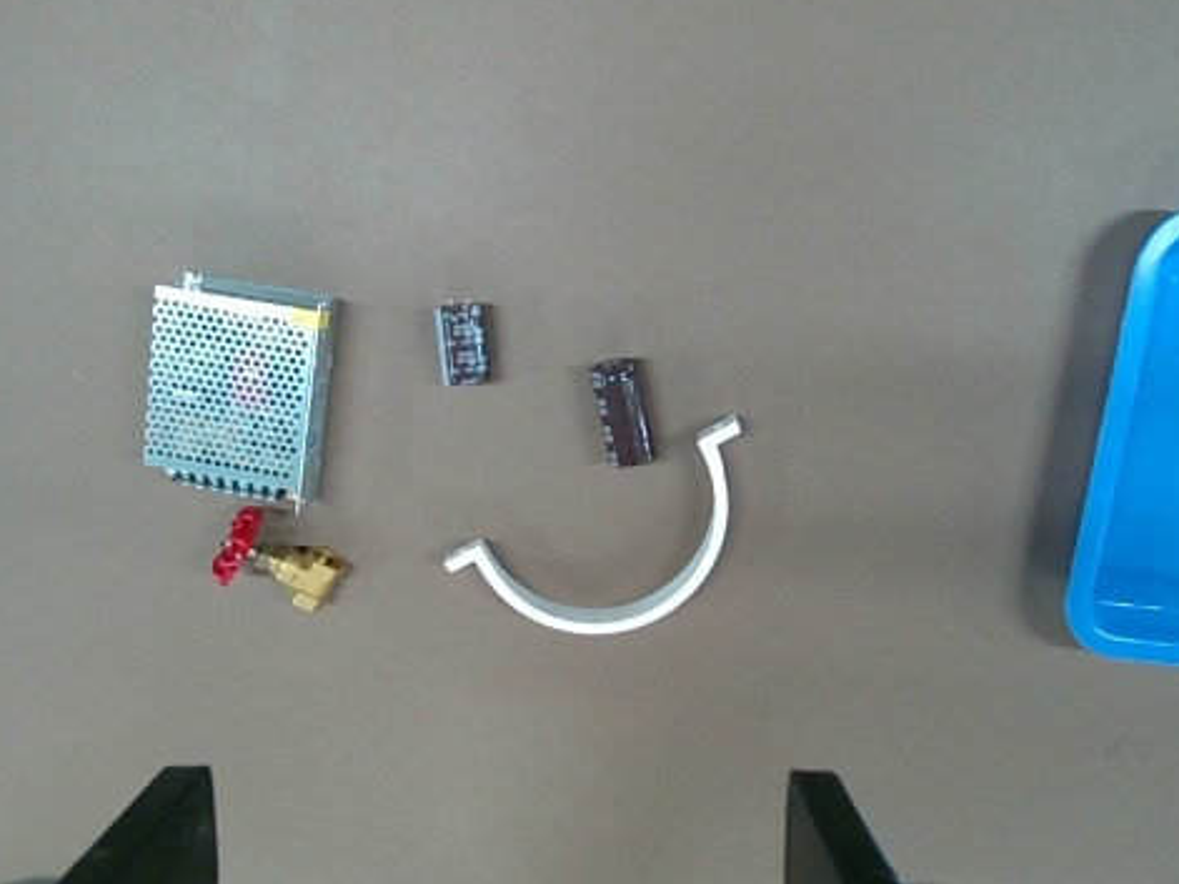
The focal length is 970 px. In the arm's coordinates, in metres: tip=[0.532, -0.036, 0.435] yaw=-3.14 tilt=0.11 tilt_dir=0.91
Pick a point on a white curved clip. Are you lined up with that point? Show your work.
White curved clip: at (534, 607)
Where the gripper would land: (593, 431)
Offset right in the picture ≈ -0.037 m
Offset up in the picture ≈ -0.108 m
Picture right, in the arm's axes = (cos(yaw), sin(yaw)) = (cos(-3.14), sin(-3.14)) = (-1.000, -0.002)
Picture up, in the arm's axes = (-sin(yaw), cos(yaw)) = (0.002, -1.000)
Move = offset right × picture right + offset up × picture up = -0.037 × (-1.000, -0.002) + (-0.108) × (0.002, -1.000) = (0.037, 0.108) m
Goal = tip + move = (0.532, -0.036) + (0.037, 0.108) = (0.569, 0.072) m
Distance to move = √(0.037² + 0.108²) = 0.114 m
Lined up (within 0.02 m)? 0.114 ≥ 0.02, so no
